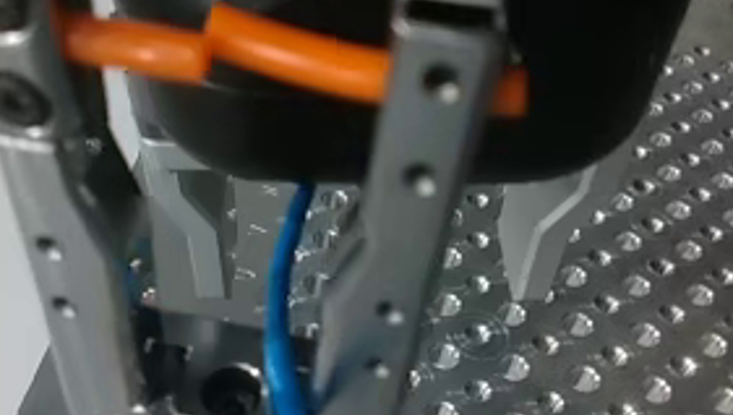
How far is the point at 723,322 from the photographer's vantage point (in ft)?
0.833

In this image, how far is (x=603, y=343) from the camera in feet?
0.796

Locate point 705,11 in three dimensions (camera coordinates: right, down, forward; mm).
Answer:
(162, -93, 398)

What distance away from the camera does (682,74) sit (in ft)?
1.167

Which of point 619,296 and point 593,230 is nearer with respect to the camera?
point 619,296

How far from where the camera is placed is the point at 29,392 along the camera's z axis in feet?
0.685

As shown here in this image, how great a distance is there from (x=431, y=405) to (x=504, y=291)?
0.050 meters

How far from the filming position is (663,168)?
30.8 centimetres

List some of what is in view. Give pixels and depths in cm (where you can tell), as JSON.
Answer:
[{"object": "grey metal fitting", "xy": [186, 233]}, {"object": "orange tube", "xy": [301, 50], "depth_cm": 4.8}]

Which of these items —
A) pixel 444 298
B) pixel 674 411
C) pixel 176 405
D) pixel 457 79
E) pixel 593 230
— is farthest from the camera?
pixel 593 230

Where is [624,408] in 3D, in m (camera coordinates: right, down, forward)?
(0.072, 0.057, 0.226)

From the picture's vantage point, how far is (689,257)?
0.908 feet

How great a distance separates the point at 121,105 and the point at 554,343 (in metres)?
0.183

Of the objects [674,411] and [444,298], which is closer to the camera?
[674,411]

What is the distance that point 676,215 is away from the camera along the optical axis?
290mm

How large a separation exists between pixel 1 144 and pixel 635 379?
0.711 feet

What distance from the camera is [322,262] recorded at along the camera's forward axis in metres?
0.252

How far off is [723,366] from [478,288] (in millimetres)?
74
